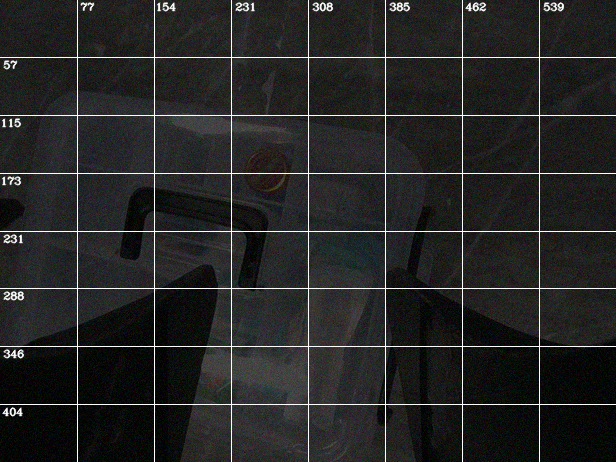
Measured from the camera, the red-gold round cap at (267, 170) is 187 mm away.
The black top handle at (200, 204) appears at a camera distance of 192 mm.
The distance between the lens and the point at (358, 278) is 184 mm.
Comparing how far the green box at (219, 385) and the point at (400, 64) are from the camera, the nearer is the green box at (219, 385).
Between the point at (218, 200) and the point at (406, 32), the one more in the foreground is the point at (218, 200).
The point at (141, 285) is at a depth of 203 mm.
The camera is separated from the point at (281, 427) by 191 mm.
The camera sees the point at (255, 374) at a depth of 194 mm.
